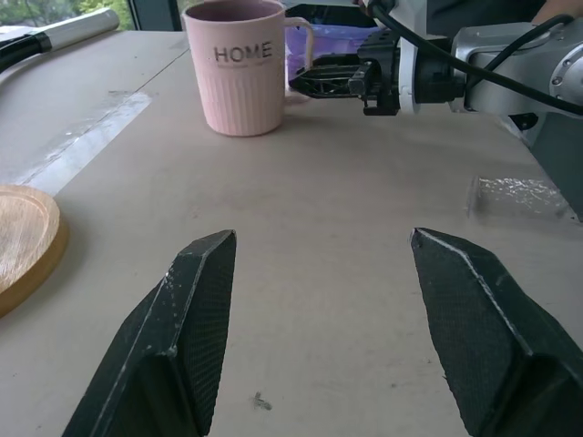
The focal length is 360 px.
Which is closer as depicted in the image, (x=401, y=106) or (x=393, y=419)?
(x=393, y=419)

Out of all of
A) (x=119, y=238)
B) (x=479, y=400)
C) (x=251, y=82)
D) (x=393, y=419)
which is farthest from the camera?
(x=251, y=82)

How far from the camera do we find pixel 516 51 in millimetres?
246

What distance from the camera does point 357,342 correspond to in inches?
7.29

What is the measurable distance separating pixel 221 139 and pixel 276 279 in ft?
0.57

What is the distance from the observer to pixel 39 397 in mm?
166

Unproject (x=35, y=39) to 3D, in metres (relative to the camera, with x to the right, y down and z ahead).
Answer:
(-0.364, -0.258, 0.505)

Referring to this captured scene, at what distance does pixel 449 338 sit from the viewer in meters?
0.08

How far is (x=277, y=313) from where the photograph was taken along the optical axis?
0.20 metres

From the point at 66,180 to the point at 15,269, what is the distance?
11.3 cm

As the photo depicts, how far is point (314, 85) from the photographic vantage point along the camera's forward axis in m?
0.34

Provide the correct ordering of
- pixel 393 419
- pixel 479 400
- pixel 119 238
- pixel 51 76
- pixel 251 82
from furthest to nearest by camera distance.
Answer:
pixel 51 76, pixel 251 82, pixel 119 238, pixel 393 419, pixel 479 400

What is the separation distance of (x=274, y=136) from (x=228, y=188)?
87mm

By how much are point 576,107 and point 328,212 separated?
17.9cm

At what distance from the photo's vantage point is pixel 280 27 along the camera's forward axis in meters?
0.29

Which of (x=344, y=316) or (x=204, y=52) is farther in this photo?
(x=204, y=52)

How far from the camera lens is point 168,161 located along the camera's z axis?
0.31m

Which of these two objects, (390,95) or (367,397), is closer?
(367,397)

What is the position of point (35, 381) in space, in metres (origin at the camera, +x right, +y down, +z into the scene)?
(-0.124, 0.079, 0.171)

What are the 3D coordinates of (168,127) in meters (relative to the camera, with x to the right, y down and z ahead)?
(-0.124, -0.094, 0.361)

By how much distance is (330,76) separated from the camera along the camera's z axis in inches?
12.97

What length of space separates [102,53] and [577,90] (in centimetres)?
58.7

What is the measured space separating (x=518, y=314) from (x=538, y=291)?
18.0cm
